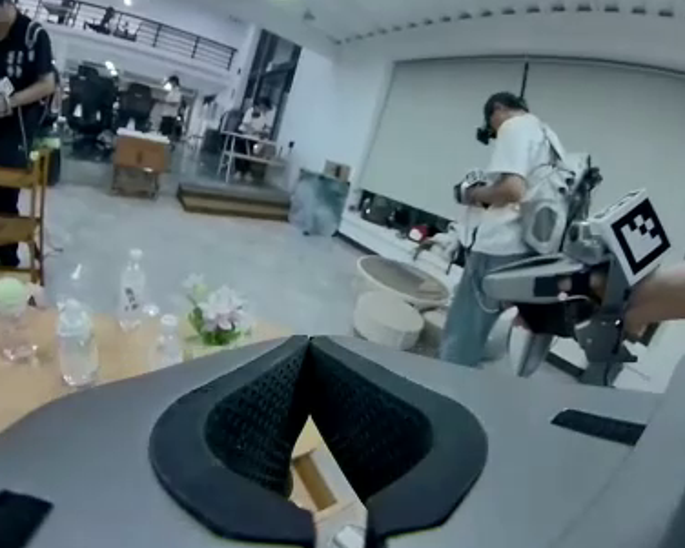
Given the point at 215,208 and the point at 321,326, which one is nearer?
the point at 321,326

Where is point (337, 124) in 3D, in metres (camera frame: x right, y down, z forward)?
(-0.021, -2.106, 3.534)

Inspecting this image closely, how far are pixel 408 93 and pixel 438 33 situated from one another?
31.13 inches

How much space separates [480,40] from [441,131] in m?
1.040

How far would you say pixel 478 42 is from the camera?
2.015 meters

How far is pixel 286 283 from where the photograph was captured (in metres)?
2.156

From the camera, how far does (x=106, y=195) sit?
7.596ft

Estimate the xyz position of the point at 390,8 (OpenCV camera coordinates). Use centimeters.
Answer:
(64.5, -279.1, 210.3)

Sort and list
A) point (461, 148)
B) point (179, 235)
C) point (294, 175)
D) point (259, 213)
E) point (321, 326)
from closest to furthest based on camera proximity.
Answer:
point (321, 326), point (179, 235), point (461, 148), point (259, 213), point (294, 175)

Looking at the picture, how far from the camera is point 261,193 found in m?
3.691

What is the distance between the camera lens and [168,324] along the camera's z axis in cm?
43.2

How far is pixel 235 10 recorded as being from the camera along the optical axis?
222.3cm

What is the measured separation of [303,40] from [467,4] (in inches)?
92.24

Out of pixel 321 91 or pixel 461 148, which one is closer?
pixel 461 148

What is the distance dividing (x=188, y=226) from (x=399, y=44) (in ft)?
10.679

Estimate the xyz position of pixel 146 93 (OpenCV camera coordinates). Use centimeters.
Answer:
(-253.7, -223.1, 249.5)

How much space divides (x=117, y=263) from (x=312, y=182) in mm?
2337

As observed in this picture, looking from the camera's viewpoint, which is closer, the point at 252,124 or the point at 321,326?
the point at 321,326

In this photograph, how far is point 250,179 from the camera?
4.298 metres

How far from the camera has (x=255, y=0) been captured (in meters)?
2.247

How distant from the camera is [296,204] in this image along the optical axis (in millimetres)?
3510

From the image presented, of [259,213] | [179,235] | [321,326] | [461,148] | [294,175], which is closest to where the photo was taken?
[321,326]

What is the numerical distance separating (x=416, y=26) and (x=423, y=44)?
30.7 centimetres
